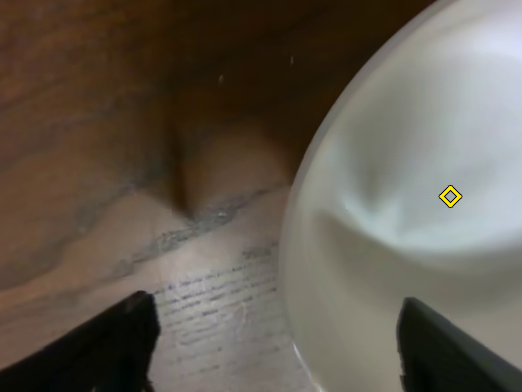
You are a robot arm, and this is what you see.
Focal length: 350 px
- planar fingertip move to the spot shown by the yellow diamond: Right 58 mm, up 23 mm
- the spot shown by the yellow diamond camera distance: 114 mm
